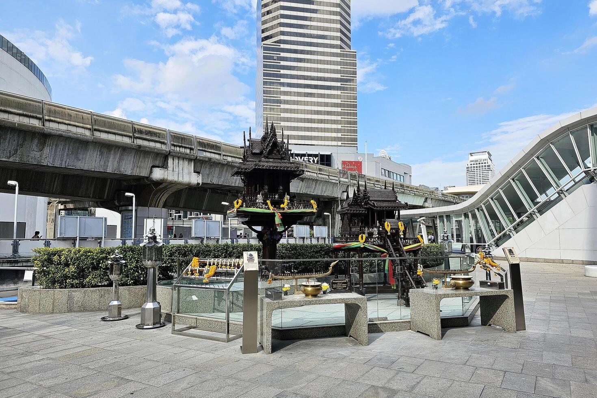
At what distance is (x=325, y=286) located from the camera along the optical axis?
32.5 ft

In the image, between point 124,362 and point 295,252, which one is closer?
point 124,362

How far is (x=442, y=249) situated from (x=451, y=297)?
19.3 metres

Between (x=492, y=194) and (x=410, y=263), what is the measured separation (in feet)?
100

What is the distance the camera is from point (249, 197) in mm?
18766

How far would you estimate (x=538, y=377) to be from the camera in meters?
6.86

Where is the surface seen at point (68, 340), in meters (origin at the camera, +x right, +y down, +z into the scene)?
(-5.77, 3.55, 9.95)

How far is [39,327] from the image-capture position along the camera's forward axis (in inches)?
454

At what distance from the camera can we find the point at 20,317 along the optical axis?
13.1 m

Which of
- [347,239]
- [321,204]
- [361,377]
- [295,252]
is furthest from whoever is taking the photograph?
[321,204]

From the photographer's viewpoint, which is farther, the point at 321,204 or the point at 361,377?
the point at 321,204

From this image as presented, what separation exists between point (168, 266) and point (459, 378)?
12.2 m

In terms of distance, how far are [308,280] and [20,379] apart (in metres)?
6.02

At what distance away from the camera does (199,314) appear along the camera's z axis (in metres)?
10.9

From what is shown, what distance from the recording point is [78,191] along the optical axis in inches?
1220

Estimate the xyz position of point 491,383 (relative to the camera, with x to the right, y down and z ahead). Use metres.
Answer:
(3.22, 3.09, 6.63)

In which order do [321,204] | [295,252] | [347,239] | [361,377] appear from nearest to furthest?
[361,377] → [347,239] → [295,252] → [321,204]

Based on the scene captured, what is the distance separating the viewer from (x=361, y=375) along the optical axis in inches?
282

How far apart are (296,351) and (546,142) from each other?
114 feet

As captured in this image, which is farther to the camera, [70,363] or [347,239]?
[347,239]

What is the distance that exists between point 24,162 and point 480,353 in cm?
2565

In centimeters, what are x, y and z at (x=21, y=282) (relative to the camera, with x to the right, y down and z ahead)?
(-1547, 466, 2212)

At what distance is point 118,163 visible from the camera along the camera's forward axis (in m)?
27.7
